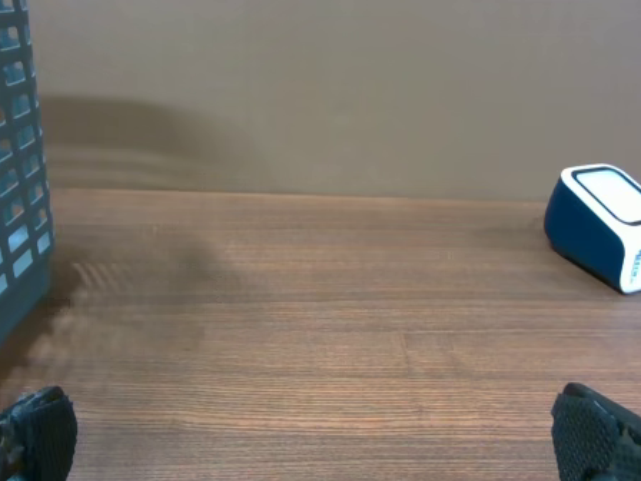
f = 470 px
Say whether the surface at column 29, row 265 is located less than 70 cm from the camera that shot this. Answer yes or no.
yes
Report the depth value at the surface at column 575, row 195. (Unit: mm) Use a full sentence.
The surface at column 575, row 195 appears at a camera distance of 467 mm.
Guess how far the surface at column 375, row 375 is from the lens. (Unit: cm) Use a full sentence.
The surface at column 375, row 375 is at a depth of 33.6 cm.
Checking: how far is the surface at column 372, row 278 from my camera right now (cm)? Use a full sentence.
The estimated depth of the surface at column 372, row 278 from the camera is 44.7 cm.
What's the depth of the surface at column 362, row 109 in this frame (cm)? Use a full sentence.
The surface at column 362, row 109 is at a depth of 58.0 cm.
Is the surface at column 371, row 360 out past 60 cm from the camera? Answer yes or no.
no
